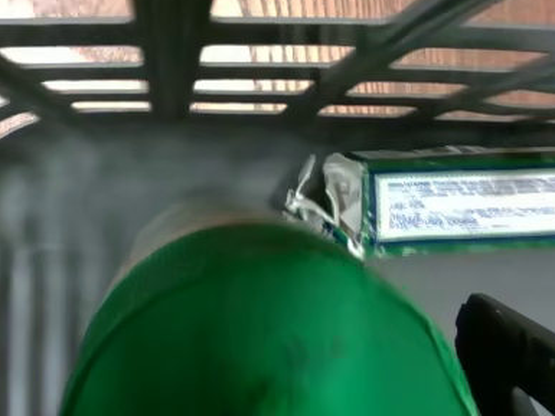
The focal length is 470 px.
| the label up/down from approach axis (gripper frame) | 0.007 meters up |
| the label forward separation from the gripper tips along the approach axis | 0.036 meters |
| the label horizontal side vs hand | Right |
